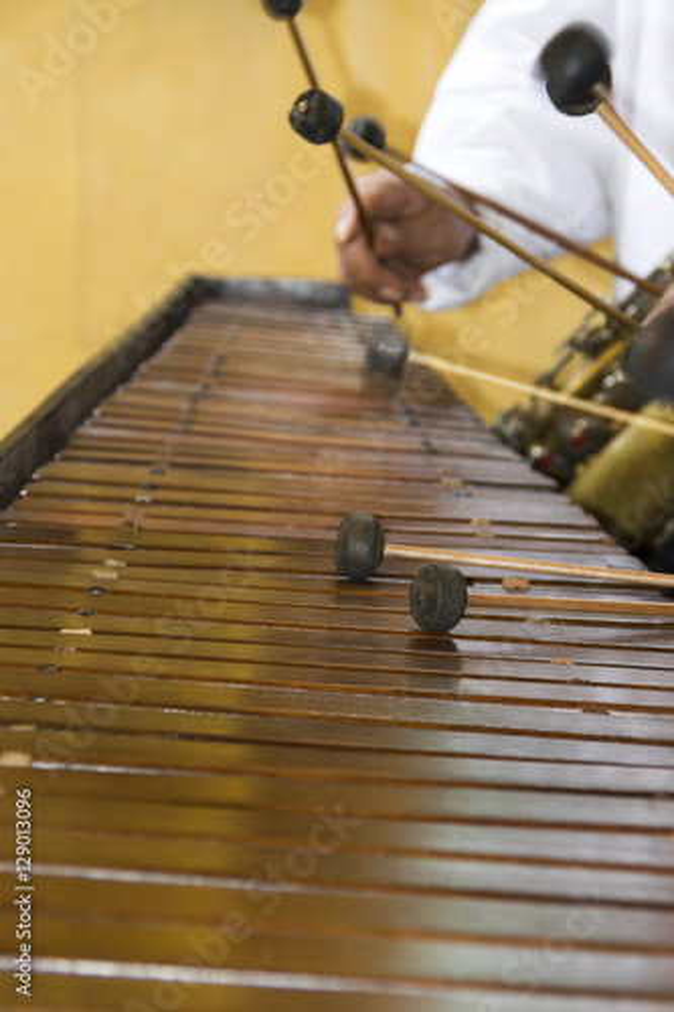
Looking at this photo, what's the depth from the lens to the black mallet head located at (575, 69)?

39.8 in

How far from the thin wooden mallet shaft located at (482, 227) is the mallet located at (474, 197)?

10.8 in

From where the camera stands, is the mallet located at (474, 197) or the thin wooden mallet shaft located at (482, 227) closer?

The thin wooden mallet shaft

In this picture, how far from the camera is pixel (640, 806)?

32.5 in

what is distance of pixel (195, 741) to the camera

33.3 in

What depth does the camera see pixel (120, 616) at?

37.4 in

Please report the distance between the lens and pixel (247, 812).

31.7 in

